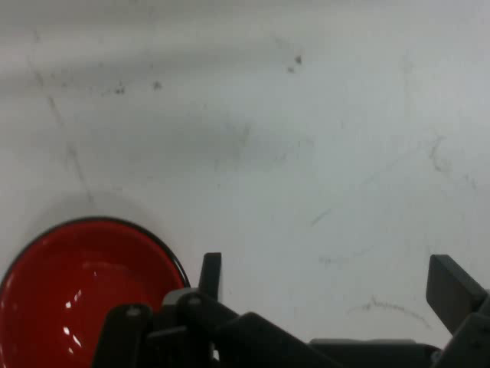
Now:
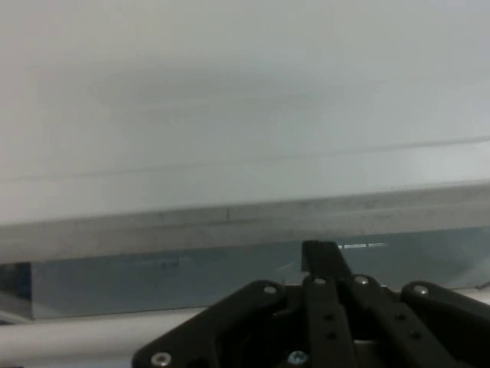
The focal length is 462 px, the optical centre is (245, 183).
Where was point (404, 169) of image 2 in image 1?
out of view
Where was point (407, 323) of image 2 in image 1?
on the gripper
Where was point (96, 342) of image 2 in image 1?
out of view
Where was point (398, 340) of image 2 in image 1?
on the gripper
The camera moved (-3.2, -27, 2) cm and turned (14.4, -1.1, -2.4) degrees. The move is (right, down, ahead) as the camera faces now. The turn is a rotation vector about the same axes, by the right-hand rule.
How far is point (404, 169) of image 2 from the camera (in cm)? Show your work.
In image 1: out of view, so can't triangulate
Depth by eye ~ 19.6 cm
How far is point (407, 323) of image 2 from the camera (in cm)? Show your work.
In image 1: it moves with the camera, so can't triangulate
Depth by eye ~ 10.9 cm
